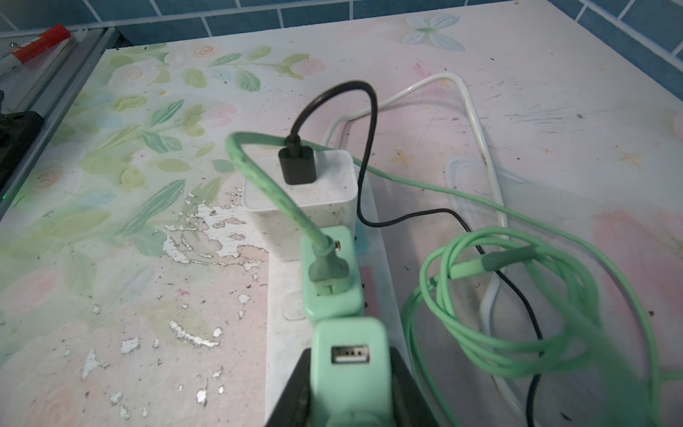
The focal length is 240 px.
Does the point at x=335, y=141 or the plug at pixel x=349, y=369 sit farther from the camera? the point at x=335, y=141
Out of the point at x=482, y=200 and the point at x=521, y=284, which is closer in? the point at x=521, y=284
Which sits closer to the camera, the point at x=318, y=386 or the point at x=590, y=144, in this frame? the point at x=318, y=386
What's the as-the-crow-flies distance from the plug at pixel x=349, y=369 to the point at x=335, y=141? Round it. 22 cm
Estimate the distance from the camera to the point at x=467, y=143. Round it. 25 cm
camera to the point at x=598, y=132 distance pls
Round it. 25 cm
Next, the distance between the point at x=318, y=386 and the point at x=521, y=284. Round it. 17 cm
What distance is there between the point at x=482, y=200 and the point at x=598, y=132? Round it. 17 cm
